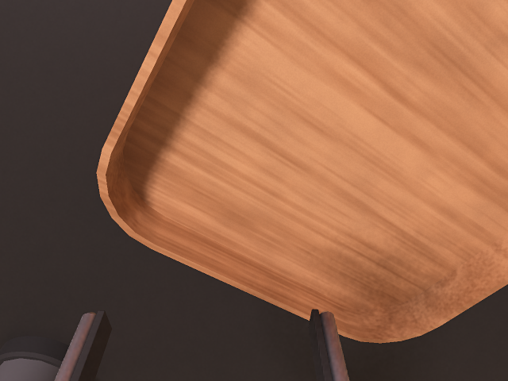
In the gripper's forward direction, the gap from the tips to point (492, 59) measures 14 centimeters.
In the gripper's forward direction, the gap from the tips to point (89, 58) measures 15 centimeters.
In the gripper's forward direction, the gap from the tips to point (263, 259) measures 13 centimeters.
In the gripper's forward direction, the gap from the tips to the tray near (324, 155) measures 14 centimeters.
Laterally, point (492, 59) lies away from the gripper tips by 15 centimeters right.
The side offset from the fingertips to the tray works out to 6 centimeters right.
